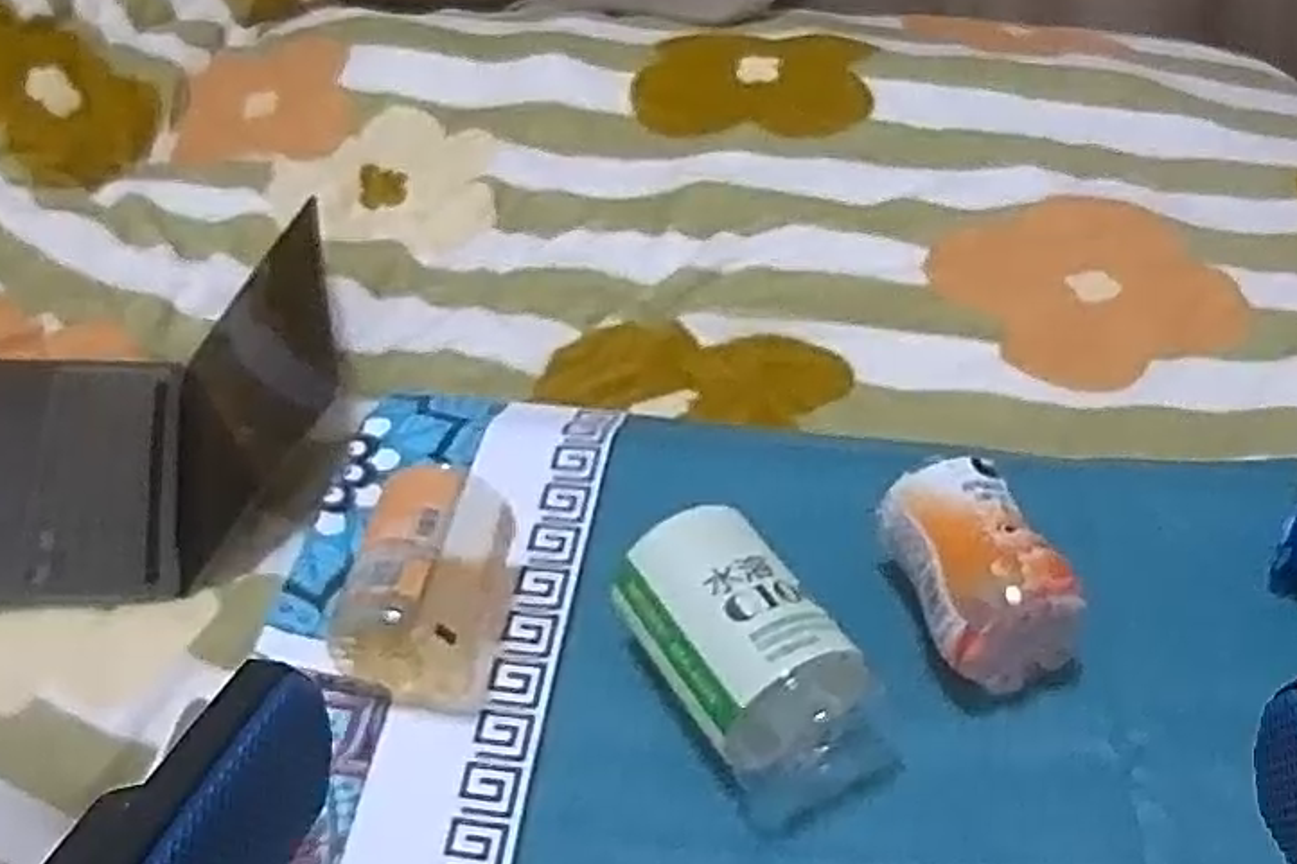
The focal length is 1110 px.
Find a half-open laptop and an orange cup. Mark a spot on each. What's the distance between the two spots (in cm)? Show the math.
Half-open laptop: pixel (144, 446), depth ~ 77.1 cm
Orange cup: pixel (979, 581), depth ~ 40.5 cm
Difference across the image ~ 58.8 cm
Depth difference = 77.1 - 40.5 = 36.6 cm
Straight-line distance = sqrt(difference across the image**2 + depth difference**2) = sqrt(58.8**2 + 36.6**2) = 69.3 cm
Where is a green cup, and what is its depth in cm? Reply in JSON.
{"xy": [751, 638], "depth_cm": 37.1}
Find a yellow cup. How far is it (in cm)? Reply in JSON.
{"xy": [428, 584], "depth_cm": 38.5}
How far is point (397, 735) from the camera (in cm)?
39.2
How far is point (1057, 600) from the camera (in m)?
0.400
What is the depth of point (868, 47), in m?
1.257
